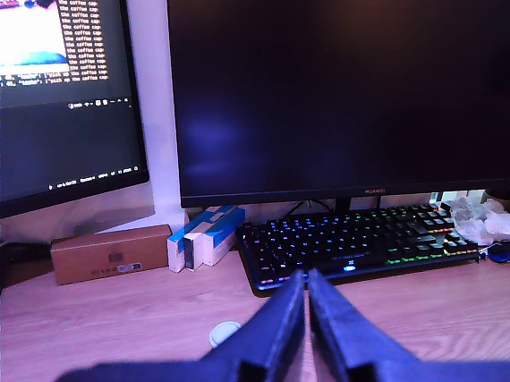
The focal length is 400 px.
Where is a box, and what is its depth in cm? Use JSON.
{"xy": [88, 257], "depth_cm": 51.8}
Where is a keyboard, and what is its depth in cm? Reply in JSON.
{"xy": [372, 241], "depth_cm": 60.2}
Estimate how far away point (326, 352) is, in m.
0.091
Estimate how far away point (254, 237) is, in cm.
58.5
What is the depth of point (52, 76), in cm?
44.1
